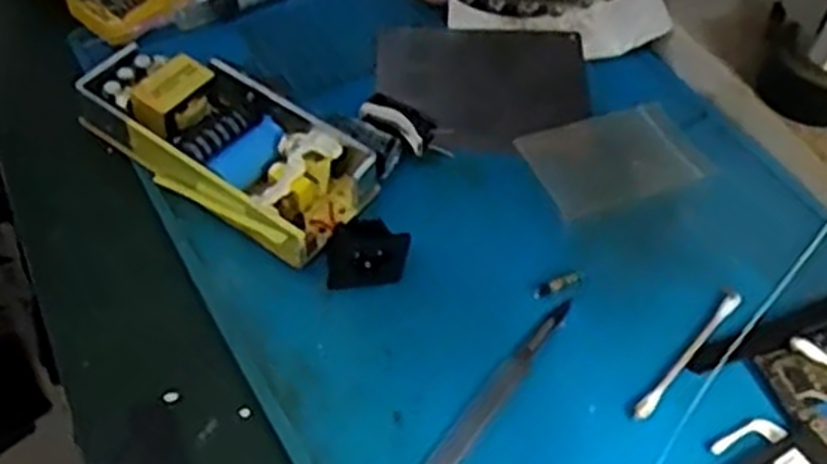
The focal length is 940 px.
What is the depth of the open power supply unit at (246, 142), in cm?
41.6
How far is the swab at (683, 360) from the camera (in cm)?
35.2
